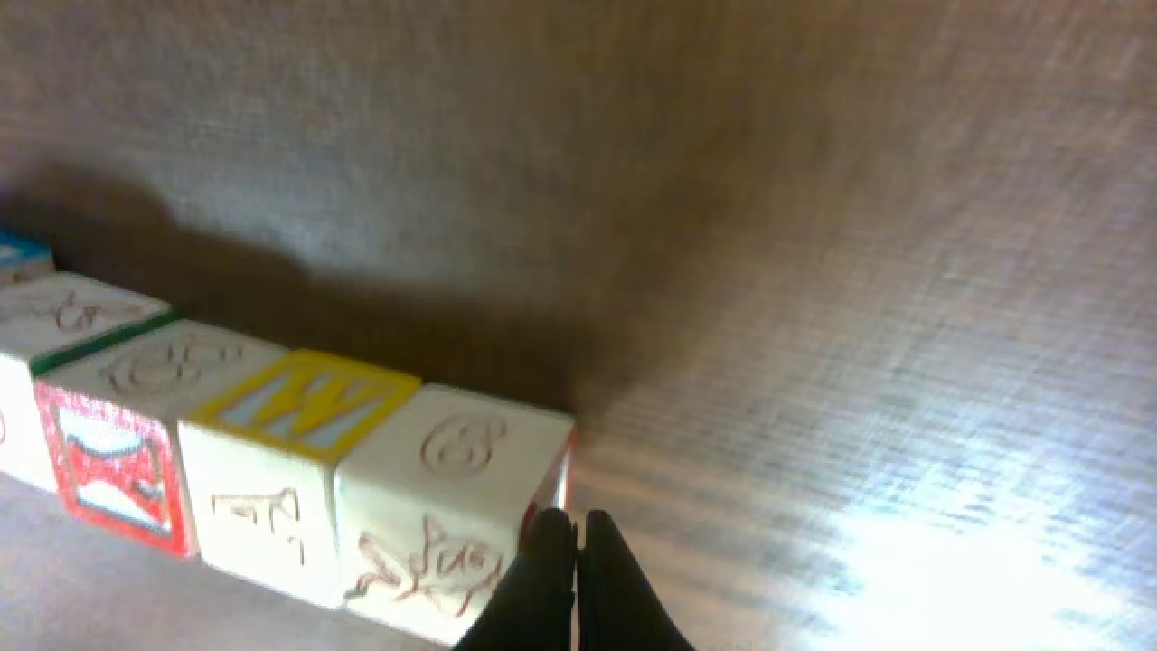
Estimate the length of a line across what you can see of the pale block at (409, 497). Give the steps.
True span ≈ 3.0 cm
Endpoints: (336, 473), (521, 535)
Span in pixels = √((521 - 336)² + (535 - 473)²) = 195 px
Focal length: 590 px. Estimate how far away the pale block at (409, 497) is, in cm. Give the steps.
Depth = focal length × true span / span in pixels = 590 × 3.0 / 195 = 9.1 cm
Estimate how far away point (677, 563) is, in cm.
11.4
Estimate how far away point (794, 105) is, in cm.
8.1
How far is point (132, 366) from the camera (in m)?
0.11
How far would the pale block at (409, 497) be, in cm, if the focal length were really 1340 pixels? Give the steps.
Depth = focal length × true span / span in pixels = 1340 × 3.0 / 195 = 20.6 cm
